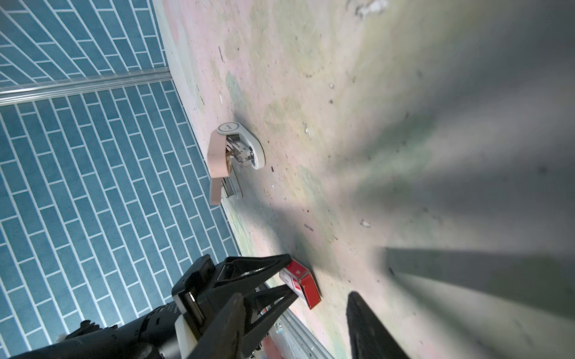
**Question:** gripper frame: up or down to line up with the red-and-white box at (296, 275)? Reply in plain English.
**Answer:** Move the gripper down.

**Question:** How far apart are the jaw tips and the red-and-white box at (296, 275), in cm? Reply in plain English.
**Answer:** Approximately 8.7 centimeters.

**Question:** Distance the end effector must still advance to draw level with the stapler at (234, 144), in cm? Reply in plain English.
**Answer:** About 13.4 centimeters, forward only.

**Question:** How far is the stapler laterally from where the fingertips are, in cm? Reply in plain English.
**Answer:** Something like 5.4 centimeters left.

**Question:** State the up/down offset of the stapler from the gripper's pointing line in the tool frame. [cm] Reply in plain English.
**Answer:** Shift 3.4 centimeters up to line up.

